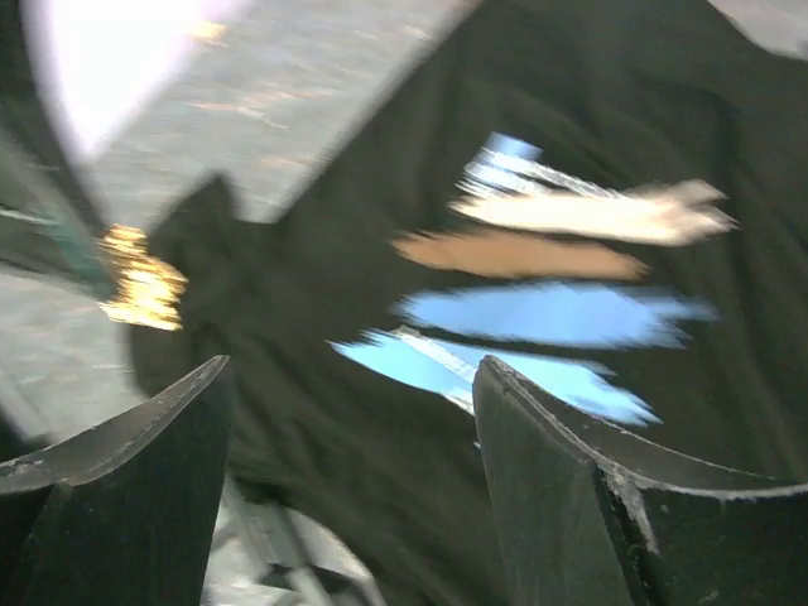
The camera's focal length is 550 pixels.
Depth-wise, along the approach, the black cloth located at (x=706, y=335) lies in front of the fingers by 11.9cm.
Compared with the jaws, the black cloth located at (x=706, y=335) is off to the right.
